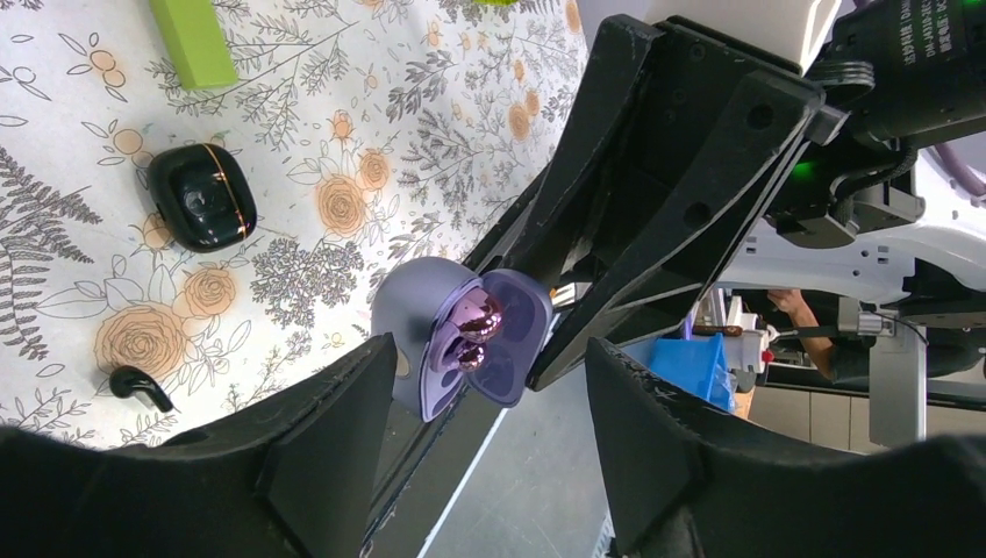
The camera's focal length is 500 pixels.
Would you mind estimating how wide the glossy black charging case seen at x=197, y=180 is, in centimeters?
4 centimeters
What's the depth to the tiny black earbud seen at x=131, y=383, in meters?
0.23 meters
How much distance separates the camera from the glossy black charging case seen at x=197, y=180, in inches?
10 inches
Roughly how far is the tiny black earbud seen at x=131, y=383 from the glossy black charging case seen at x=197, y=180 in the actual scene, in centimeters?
10 centimeters
